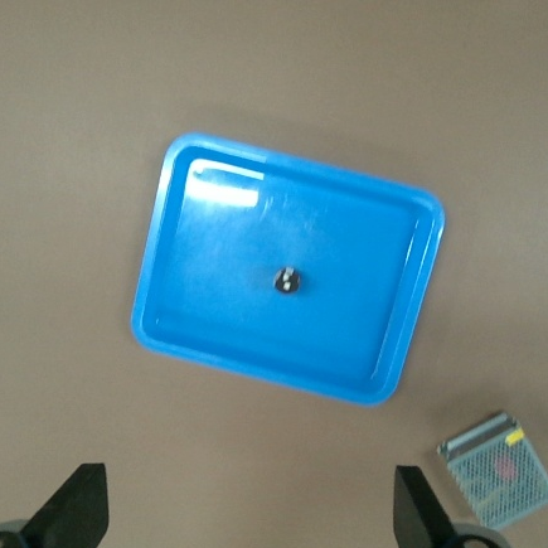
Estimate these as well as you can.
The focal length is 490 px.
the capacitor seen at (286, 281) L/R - right
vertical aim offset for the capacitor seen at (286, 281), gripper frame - up by 57 mm
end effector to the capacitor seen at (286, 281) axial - 407 mm
